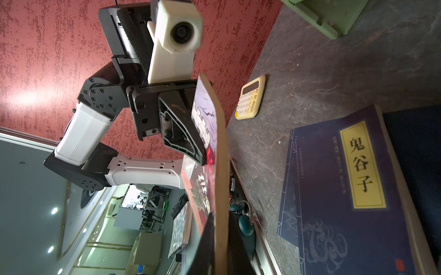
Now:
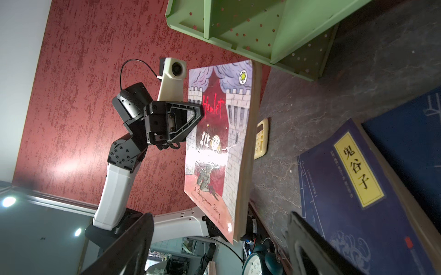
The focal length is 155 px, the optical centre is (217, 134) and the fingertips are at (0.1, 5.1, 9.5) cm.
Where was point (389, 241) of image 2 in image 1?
[374, 252]
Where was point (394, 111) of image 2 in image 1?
[428, 110]
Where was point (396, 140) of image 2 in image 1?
[420, 147]
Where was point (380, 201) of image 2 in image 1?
[379, 211]
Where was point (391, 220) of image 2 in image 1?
[385, 235]
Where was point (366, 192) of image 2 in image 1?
[364, 195]
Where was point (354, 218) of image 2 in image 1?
[340, 214]
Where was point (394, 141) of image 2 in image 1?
[416, 147]
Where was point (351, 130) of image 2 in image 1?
[369, 121]
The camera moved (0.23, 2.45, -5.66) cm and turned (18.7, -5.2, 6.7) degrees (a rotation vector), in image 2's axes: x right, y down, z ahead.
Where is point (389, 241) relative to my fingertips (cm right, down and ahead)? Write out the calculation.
Same point in image 1: (374, 252)
Lens distortion: small
Corrected for the turn = (374, 252) rotated by (-18.7, 5.2, -6.7) degrees = (511, 357)
Parallax in x = 511 − 389 = 122 px
Pixels from centre = 511 − 217 = 294 px
Depth = (focal length × move right − pixels from centre × move ahead) ÷ parallax = (155 × 0.23 − 294 × (-5.66)) ÷ 122 = (35.65 − (-1664.04)) ÷ 122 = 1699.69 ÷ 122 = 13.9 cm
Right of the camera ≈ 15.5 cm
Down from the camera ≈ 9.0 cm
From the fingertips = (right, down, depth) − fingertips = (15.5, 9.0, 13.9) − (0.1, 5.1, 9.5) = (15.4, 3.9, 4.4) cm
Would the fingertips close on that exact spot? no
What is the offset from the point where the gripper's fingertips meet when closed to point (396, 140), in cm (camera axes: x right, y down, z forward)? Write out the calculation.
Same point in image 1: (420, 147)
Lens distortion: small
Corrected for the turn = (420, 147) rotated by (-18.7, 5.2, -6.7) degrees = (482, 176)
Parallax in x = 482 − 396 = 86 px
Pixels from centre = 482 − 217 = 265 px
Depth = (focal length × move right − pixels from centre × move ahead) ÷ parallax = (155 × 0.23 − 265 × (-5.66)) ÷ 86 = (35.65 − (-1499.9)) ÷ 86 = 1535.55 ÷ 86 = 17.9 cm
Right of the camera = (x − centre x) × depth ÷ focal length = (396 − 217) × 17.9 ÷ 155 = 20.7 cm
Down from the camera = (y − centre y) × depth ÷ focal length = (140 − 134) × 17.9 ÷ 155 = 0.7 cm
From the fingertips = (right, down, depth) − fingertips = (20.7, 0.7, 17.9) − (0.1, 5.1, 9.5) = (20.6, -4.4, 8.4) cm
Would the fingertips close on that exact spot? no
